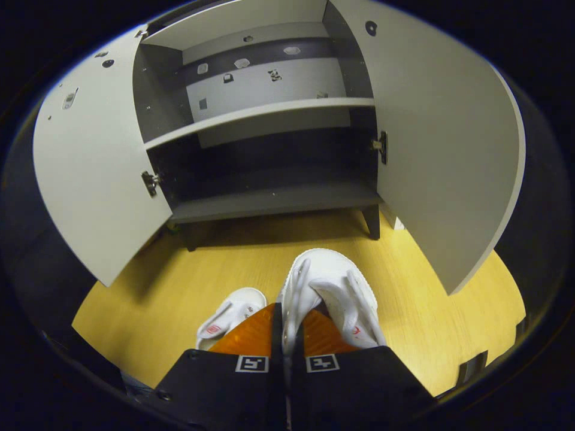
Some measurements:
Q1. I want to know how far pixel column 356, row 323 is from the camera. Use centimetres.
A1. 9.9 centimetres

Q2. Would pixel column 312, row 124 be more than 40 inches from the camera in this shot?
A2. no

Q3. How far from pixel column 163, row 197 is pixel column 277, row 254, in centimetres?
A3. 30.7 centimetres

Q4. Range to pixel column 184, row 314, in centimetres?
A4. 29.4 centimetres

